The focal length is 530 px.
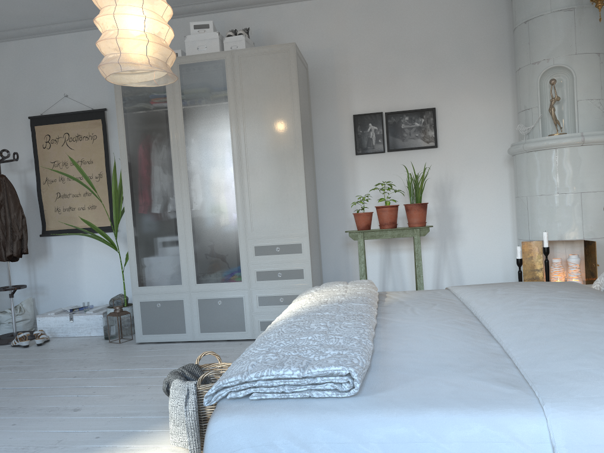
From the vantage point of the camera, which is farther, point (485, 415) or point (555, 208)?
point (555, 208)

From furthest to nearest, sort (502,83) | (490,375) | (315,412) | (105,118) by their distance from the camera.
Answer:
1. (105,118)
2. (502,83)
3. (490,375)
4. (315,412)

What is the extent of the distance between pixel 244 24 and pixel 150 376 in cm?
307

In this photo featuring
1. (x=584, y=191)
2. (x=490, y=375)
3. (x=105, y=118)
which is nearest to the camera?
(x=490, y=375)

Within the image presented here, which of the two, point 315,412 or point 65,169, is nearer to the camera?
point 315,412

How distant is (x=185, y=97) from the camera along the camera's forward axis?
22.6 feet

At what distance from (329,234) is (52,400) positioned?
8.23ft

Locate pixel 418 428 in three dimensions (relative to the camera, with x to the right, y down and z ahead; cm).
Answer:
(24, 41, 107)

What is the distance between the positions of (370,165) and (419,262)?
3.37 ft

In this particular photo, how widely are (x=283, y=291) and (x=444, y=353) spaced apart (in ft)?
8.49

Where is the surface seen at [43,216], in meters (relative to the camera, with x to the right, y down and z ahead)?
(-2.46, -0.09, 5.02)

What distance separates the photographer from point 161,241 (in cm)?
677

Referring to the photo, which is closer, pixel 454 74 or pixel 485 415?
pixel 485 415

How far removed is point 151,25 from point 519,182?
2.80 meters

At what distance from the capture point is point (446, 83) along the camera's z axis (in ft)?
14.5

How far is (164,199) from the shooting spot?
6.77 m

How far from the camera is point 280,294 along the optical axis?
3.94 m

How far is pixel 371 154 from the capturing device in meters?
4.53

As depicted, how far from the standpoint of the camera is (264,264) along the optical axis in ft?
13.0

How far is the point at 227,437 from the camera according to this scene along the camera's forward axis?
1138 mm

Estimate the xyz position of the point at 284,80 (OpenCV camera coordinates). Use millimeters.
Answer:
(-130, -1068, 3873)

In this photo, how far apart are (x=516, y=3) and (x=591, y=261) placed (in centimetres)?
191

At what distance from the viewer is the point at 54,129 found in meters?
4.94
